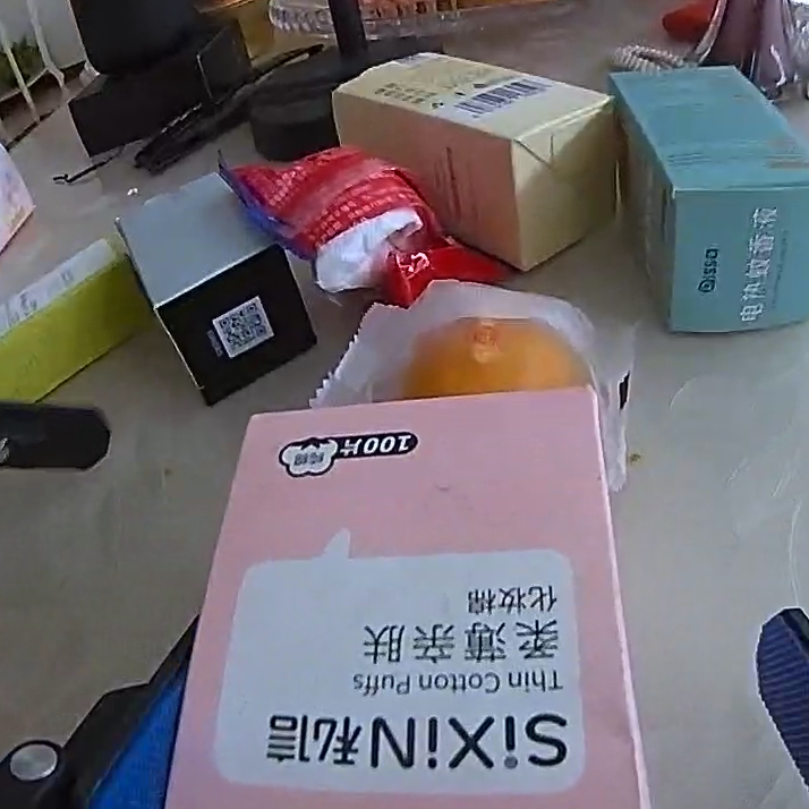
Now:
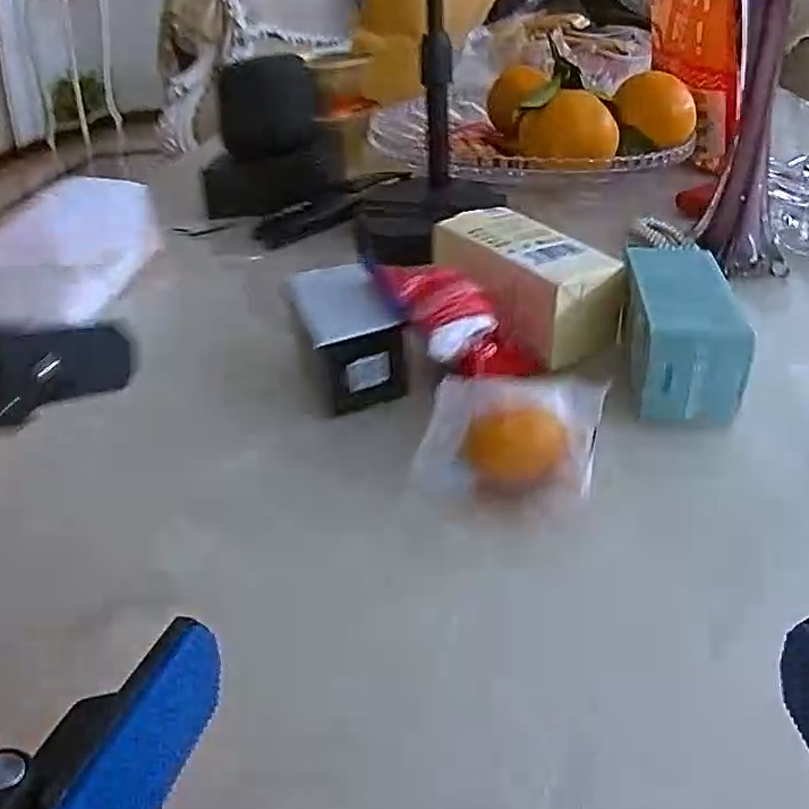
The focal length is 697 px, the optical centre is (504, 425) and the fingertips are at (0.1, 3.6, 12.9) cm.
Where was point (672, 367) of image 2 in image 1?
[714, 251]
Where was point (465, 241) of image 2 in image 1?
[372, 105]
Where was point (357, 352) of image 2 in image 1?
[220, 303]
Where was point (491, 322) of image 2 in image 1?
[413, 217]
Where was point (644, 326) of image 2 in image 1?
[659, 190]
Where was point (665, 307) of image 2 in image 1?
[690, 155]
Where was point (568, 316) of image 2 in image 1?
[535, 186]
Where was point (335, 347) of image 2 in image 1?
[181, 303]
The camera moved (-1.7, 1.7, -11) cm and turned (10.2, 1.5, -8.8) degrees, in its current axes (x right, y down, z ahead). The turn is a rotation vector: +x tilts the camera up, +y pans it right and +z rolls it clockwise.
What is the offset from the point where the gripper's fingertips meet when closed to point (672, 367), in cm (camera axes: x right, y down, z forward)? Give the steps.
Match in image 1: (714, 251)
Lens distortion: too large to triangulate
Depth by eye ~ 28.3 cm
Right of the camera ~ 7.0 cm
Down from the camera ~ -2.4 cm
Offset = (right, down, depth) - fingertips = (7.0, -2.4, 28.3) - (0.1, 3.6, 12.9) = (6.9, -6.0, 15.4) cm
Between the fingers? no
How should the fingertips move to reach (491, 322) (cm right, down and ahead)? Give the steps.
Match in image 1: (413, 217)
Lens distortion: small
Corrected for the turn = (413, 217) rotated by (-10.2, -1.5, 8.8) degrees = (421, 333)
Parallax in x = 421 - 491 = -70 px
Pixels from centre = 421 - 504 = -83 px
Depth = (focal length * move right - pixels from centre * move ahead) / parallax = (697 * (-1.7) - (-83) * (-11)) / (-70) = (-1184.9 - 913) / (-70) = -2097.9 / (-70) = 30.0 cm
Right of the camera = (x - centre x) * depth / focal length = (491 - 504) * 30.0 / 697 = -0.6 cm
Down from the camera = (y - centre y) * depth / focal length = (322 - 425) * 30.0 / 697 = -4.4 cm
Offset = (right, down, depth) - fingertips = (-0.6, -4.4, 30.0) - (0.1, 3.6, 12.9) = (-0.7, -8.0, 17.1) cm
Between the fingers? no
